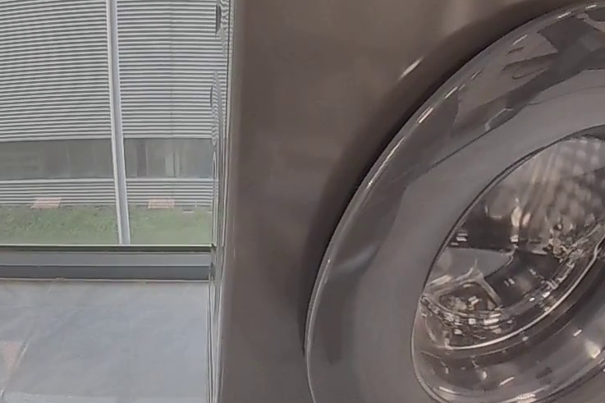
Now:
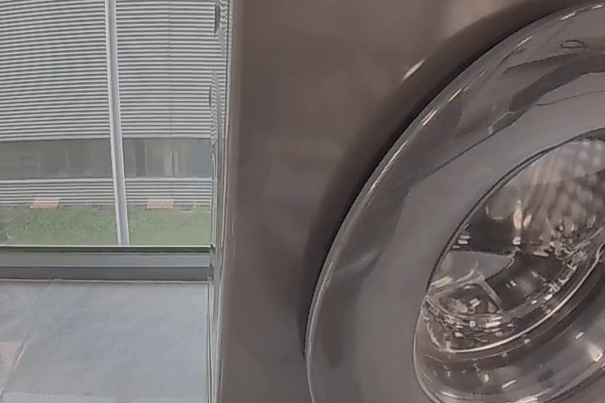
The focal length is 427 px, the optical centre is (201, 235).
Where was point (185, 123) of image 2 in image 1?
[186, 123]
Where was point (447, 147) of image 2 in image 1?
[444, 146]
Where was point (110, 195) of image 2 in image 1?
[111, 195]
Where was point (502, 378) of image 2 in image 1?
[500, 375]
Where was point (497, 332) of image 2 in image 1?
[495, 329]
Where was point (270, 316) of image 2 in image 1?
[270, 312]
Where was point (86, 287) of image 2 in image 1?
[88, 286]
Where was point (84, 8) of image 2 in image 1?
[91, 8]
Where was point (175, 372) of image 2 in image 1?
[176, 370]
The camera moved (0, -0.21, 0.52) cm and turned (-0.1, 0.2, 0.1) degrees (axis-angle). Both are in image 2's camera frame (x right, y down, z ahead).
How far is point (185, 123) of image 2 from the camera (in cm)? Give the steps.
Same point in image 1: (186, 123)
Lens distortion: small
With the camera's turn undone = (186, 123) rotated by (0.1, -0.2, -0.1) degrees = (184, 122)
Disparity in x = 184 - 185 = -1 px, too small to triangulate
Estimated depth ≈ 100.9 cm
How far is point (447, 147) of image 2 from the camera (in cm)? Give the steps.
Same point in image 1: (444, 146)
Lens distortion: too large to triangulate
Estimated depth ≈ 22.3 cm
